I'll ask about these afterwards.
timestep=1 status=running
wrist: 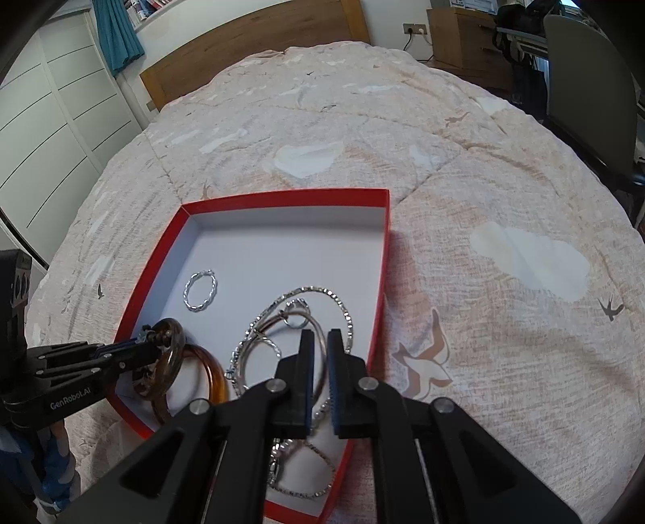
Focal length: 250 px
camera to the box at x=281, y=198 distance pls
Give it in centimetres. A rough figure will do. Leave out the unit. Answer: 19
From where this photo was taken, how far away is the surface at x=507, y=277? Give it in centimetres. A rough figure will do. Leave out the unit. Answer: 13
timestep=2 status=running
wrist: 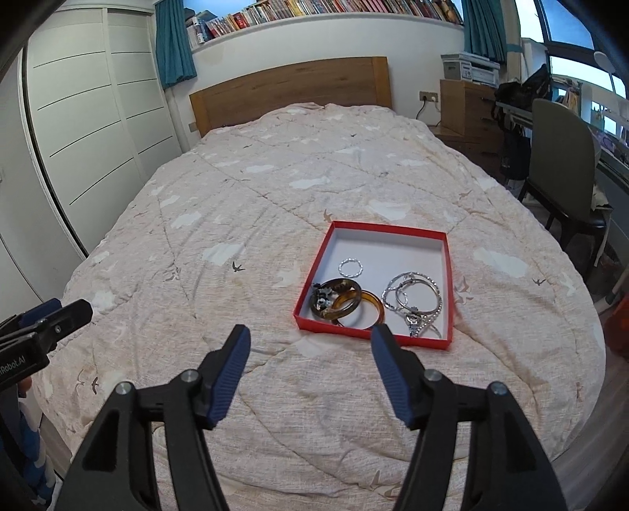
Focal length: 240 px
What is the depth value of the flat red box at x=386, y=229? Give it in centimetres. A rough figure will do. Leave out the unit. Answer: 41
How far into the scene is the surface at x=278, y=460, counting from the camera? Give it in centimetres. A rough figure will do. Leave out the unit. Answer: 20
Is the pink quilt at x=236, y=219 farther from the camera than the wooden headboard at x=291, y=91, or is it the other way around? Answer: wooden headboard
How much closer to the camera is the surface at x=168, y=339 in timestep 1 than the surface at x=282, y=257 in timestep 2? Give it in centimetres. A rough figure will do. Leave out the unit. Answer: 28
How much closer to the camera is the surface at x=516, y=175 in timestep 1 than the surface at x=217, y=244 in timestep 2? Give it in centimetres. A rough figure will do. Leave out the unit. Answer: 32
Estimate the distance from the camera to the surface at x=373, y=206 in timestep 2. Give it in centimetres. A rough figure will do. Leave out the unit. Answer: 51
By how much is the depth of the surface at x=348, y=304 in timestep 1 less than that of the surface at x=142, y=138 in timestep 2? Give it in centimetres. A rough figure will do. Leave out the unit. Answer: 110
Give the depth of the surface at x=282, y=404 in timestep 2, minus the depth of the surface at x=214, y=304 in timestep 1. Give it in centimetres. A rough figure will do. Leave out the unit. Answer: 5
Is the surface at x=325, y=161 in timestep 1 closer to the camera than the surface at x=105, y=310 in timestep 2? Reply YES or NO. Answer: YES.
